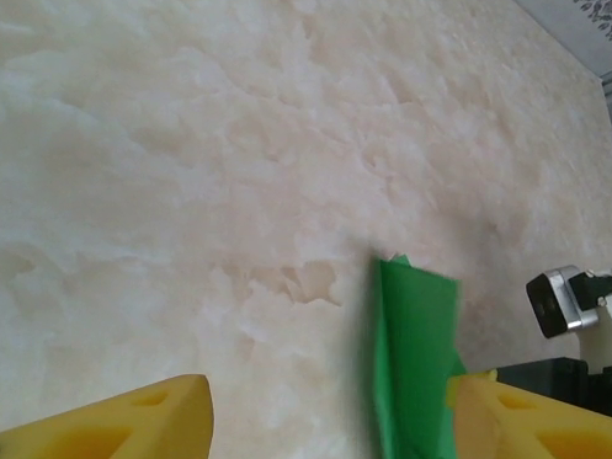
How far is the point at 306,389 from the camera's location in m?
0.262

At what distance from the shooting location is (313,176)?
0.309 metres

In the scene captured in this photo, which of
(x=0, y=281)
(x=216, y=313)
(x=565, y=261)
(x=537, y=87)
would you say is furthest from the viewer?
(x=537, y=87)

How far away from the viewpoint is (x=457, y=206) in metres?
0.401

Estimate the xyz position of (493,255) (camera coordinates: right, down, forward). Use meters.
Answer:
(0.163, 0.023, 0.415)

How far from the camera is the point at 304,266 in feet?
0.936

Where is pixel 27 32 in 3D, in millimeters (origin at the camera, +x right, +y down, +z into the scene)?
(-127, -90, 224)

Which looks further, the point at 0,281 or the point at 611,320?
the point at 611,320

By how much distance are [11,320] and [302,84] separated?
0.219 m

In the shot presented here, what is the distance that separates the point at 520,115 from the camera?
528 millimetres

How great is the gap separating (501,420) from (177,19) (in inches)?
10.77

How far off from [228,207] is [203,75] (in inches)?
3.09

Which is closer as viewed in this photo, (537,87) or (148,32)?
(148,32)

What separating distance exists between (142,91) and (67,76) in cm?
3.5

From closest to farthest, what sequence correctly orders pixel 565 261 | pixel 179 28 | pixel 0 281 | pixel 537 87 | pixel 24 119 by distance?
pixel 0 281, pixel 24 119, pixel 179 28, pixel 565 261, pixel 537 87

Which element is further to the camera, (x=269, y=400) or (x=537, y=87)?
(x=537, y=87)

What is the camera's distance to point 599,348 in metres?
0.290

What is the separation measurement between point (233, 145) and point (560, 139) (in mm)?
474

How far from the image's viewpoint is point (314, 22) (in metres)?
0.350

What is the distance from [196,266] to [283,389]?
0.079 meters

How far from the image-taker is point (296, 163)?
303mm

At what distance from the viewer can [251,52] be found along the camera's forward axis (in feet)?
0.999

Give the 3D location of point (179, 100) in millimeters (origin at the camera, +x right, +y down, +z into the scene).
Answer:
(-68, -70, 263)
